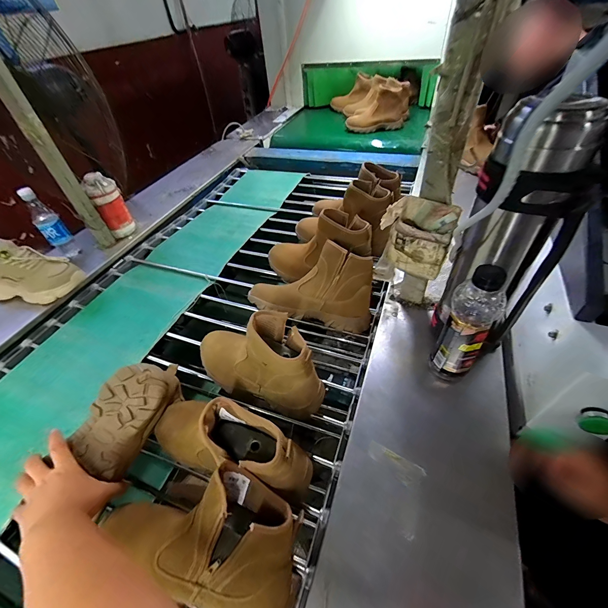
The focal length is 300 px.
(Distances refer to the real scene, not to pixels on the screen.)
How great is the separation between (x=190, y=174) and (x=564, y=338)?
137.4 centimetres

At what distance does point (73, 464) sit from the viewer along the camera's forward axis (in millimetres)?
406

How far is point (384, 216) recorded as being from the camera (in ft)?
1.90

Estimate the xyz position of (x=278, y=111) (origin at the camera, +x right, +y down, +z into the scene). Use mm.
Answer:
(-169, -1290, 1982)

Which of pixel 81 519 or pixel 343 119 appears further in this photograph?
pixel 343 119

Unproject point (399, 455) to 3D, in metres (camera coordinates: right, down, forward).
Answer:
(0.150, 0.238, 0.463)

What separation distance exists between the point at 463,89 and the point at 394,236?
0.728 feet

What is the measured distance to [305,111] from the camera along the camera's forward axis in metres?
1.97

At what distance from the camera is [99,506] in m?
0.37

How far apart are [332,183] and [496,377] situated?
1.01 m

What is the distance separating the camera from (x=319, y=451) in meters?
1.09

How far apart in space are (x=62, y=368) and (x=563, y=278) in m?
1.00

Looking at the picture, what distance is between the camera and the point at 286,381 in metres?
0.50

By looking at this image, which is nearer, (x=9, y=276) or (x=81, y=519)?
(x=81, y=519)

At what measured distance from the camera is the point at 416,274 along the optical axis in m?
0.56

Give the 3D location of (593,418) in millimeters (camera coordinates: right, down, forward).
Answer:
(402, 160, 410)

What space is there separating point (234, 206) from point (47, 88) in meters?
0.75

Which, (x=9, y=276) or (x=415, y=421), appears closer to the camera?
(x=415, y=421)

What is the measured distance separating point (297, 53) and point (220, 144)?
0.74m

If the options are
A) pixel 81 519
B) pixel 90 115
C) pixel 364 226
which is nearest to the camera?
pixel 81 519

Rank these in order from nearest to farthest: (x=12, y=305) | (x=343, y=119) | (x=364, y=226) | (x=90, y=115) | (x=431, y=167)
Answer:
1. (x=431, y=167)
2. (x=364, y=226)
3. (x=12, y=305)
4. (x=90, y=115)
5. (x=343, y=119)

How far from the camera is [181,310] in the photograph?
0.76 m

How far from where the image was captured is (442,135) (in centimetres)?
42.3
